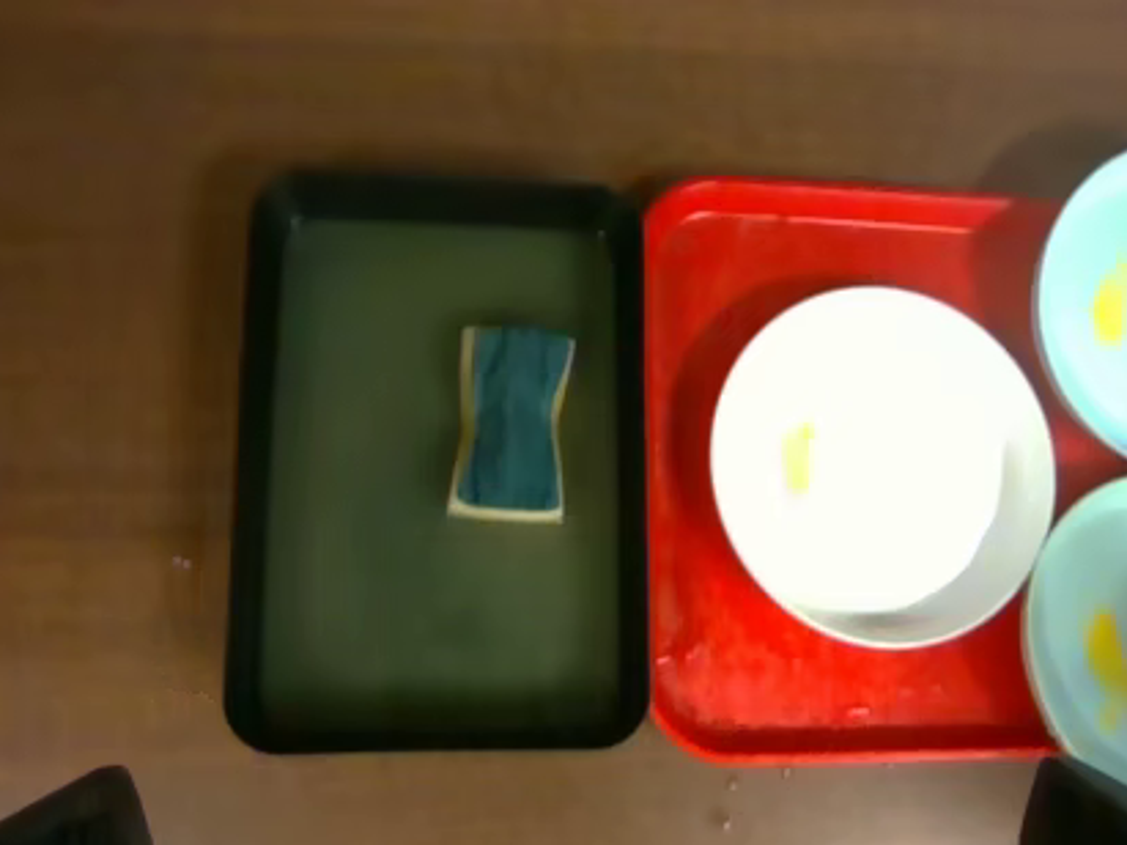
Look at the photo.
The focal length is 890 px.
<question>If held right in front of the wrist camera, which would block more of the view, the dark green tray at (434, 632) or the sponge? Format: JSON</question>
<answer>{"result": "the dark green tray"}</answer>
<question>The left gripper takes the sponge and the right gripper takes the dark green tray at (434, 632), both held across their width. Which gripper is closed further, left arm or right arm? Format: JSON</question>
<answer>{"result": "left arm"}</answer>
